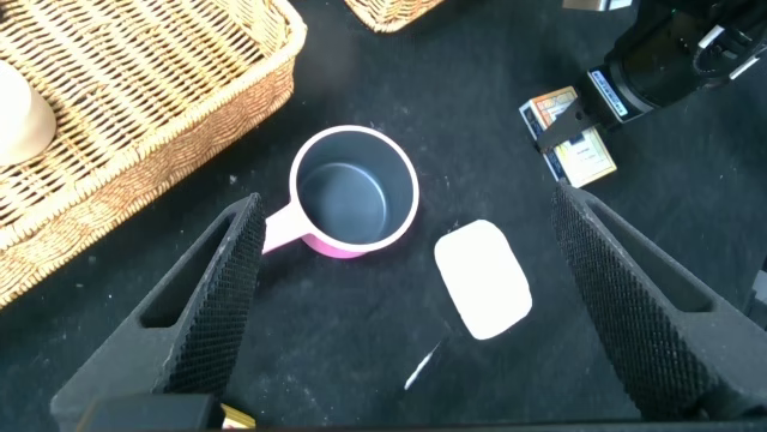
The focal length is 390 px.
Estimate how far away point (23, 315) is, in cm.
22.9
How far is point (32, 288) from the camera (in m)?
0.233
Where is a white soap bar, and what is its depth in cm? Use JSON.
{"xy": [483, 276], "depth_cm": 30.0}
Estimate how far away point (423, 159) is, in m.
0.334
